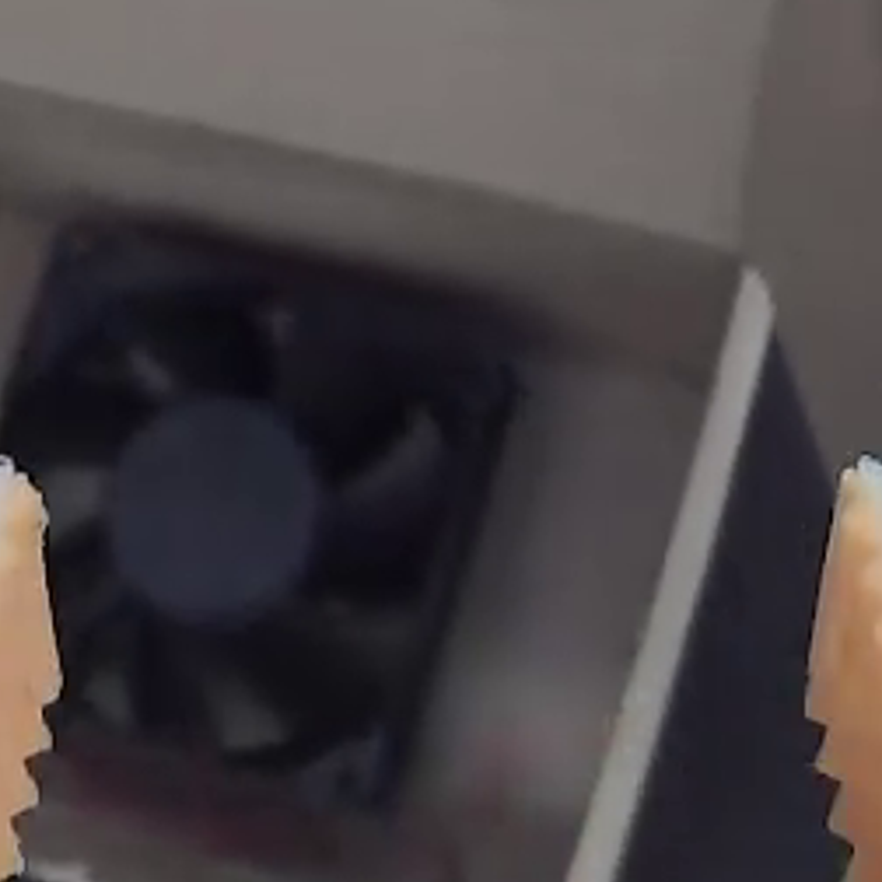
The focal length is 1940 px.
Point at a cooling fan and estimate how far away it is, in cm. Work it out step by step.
Position in the image: (229, 519)
Endpoints: (185, 765), (285, 267)
Size in the image = √((285 - 185)² + (765 - 267)²) = 508 px
True size ≈ 10.1 cm
Depth = focal length · true size / size in the image = 1940 · 10.1 / 508 = 38.6 cm
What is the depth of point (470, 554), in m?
0.376
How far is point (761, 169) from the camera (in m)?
0.286
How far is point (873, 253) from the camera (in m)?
0.246
